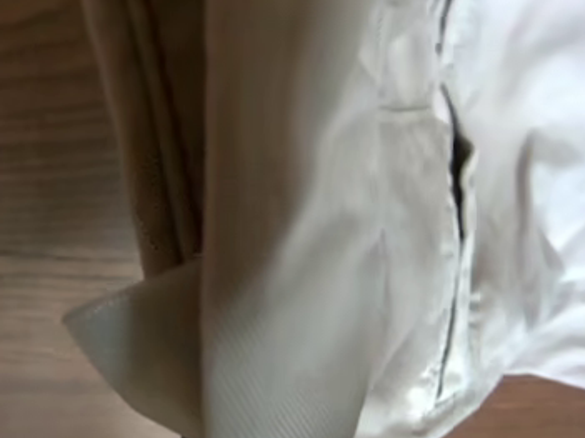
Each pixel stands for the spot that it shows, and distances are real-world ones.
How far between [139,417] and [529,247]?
0.220 meters

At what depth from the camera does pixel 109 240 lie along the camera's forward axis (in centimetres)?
23.2

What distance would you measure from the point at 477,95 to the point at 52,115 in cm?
18.1

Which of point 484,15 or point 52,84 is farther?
point 484,15

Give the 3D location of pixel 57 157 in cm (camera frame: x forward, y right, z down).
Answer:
(21.2, -9.3, -2.4)

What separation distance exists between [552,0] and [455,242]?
4.50 inches

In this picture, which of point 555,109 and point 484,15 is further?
point 555,109

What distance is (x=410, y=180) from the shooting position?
0.251 meters

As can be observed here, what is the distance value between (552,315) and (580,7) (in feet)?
0.527

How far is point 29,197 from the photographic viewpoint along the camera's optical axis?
216 mm

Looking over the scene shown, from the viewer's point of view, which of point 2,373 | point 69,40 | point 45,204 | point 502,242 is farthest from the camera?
point 502,242

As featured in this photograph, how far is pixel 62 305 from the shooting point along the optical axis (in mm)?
240

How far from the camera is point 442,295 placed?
28.1 centimetres

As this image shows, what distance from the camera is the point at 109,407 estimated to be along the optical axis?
0.269 metres

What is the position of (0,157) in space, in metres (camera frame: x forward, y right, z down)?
(0.207, -0.114, -0.024)

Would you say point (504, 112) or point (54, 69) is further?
point (504, 112)

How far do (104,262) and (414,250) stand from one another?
0.145 m

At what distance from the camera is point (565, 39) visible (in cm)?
24.6

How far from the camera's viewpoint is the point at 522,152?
264mm

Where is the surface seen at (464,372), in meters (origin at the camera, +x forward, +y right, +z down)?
(0.306, 0.097, 0.087)

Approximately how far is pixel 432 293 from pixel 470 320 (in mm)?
33

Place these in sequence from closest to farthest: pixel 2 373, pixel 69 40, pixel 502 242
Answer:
pixel 69 40 → pixel 2 373 → pixel 502 242

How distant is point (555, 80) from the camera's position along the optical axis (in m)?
0.253
